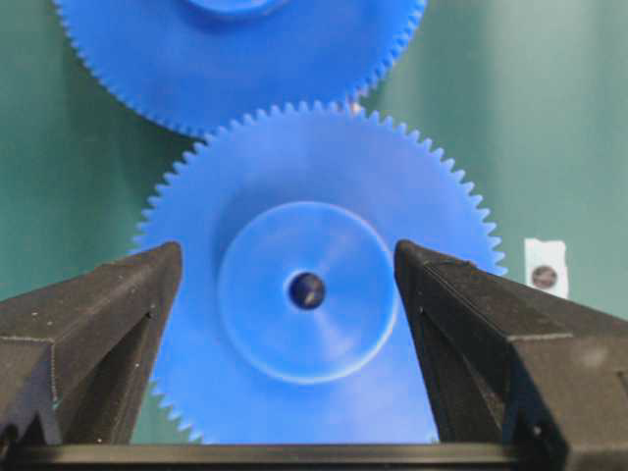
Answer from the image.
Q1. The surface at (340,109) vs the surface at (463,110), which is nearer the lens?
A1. the surface at (340,109)

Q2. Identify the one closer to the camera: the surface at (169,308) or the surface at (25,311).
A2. the surface at (25,311)

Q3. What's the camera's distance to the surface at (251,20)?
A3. 9.0 in

